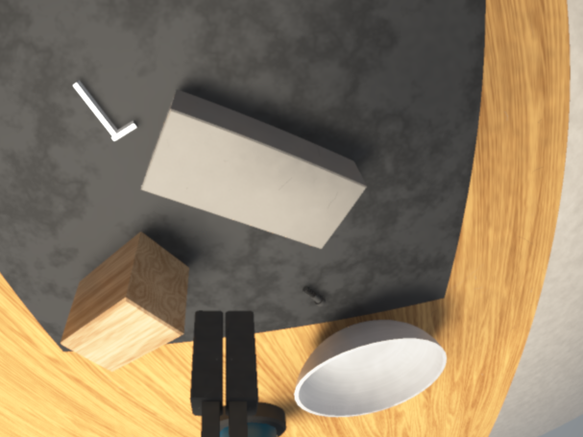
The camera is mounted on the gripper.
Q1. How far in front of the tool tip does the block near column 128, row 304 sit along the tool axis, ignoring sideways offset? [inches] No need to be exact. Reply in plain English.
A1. For the fingertips to be even with the block near column 128, row 304, the arm must advance 2 inches.

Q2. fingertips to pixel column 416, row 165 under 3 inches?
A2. no

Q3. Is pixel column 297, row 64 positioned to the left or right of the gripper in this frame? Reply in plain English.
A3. Relative to my fingers, pixel column 297, row 64 is on my right.

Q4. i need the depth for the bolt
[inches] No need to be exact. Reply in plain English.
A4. The bolt appears at a camera distance of 11 inches.

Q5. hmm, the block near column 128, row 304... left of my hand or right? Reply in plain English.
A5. Relative to the end effector, the block near column 128, row 304 falls on the left.

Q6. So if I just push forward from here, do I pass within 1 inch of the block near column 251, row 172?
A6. yes

